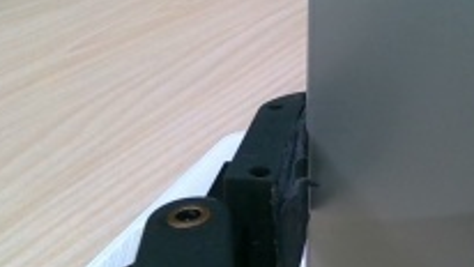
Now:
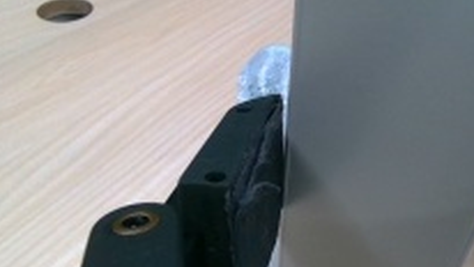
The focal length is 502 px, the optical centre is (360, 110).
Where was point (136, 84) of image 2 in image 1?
[259, 13]
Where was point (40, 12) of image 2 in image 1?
out of view
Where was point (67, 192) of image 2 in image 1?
[185, 112]
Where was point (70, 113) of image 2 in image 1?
[192, 37]
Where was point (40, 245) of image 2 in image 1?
[155, 161]
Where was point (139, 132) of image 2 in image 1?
[258, 61]
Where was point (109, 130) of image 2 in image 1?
[229, 56]
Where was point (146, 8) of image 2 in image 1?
out of view
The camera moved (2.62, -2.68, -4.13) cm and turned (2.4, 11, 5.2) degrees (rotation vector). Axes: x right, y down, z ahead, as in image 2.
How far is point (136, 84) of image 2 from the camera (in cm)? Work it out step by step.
In image 1: (259, 13)
Lens distortion: small
Without the rotation = (259, 13) rotated by (-2.4, -11, -5.2) degrees = (146, 44)
Disparity in y = 44 - 84 = -40 px
Pixels from centre = 44 - 110 = -66 px
Depth = (focal length * move down - pixels from centre * move ahead) / disparity = (502 * (-2.68) - (-66) * (-4.13)) / (-40) = (-1345.36 - 272.58) / (-40) = -1617.94 / (-40) = 40.4 cm
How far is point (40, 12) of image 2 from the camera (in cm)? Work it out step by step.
In image 1: out of view, so can't triangulate
Depth by eye ~ 47.6 cm
